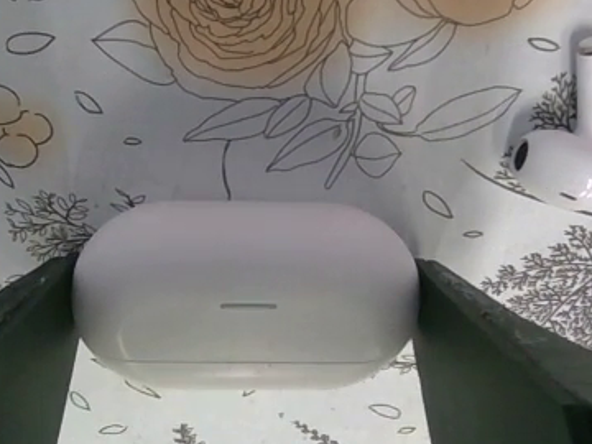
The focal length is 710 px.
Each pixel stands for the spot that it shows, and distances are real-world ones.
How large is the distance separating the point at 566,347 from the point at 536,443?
0.059 ft

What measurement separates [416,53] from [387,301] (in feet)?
0.149

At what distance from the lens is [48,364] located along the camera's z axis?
0.123 m

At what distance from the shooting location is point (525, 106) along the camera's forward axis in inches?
5.38

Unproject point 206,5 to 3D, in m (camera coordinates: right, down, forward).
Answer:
(-0.016, -0.038, 0.122)

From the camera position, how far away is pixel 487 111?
0.137 meters

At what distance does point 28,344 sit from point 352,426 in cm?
9.5

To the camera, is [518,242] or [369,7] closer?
[369,7]

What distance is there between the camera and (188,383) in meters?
0.135

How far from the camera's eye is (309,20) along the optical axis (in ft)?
0.408

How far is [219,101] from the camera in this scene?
0.131m

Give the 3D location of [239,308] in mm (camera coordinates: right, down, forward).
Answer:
(-10, 15, 126)

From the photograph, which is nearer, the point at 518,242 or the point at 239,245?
the point at 239,245

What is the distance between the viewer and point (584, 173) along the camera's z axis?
5.17 inches

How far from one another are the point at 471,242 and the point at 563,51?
0.043 metres

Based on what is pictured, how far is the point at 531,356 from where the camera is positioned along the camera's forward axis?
0.095m

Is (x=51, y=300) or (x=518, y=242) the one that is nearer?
(x=51, y=300)

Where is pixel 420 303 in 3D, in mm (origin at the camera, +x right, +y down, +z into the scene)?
(24, 16, 142)

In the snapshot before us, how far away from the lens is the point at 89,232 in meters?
0.145

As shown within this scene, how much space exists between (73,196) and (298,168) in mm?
46

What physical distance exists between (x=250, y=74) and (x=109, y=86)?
2.6 cm
